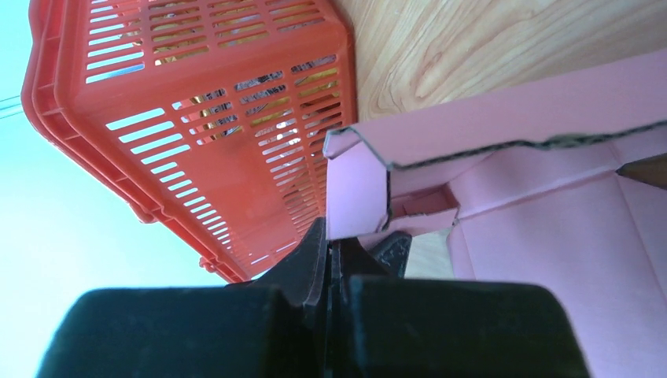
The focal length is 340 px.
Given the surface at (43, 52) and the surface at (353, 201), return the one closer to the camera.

surface at (353, 201)

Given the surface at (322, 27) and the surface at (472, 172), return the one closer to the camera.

surface at (472, 172)

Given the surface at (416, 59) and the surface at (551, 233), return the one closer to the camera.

surface at (551, 233)

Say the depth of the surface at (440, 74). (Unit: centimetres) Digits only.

17.6

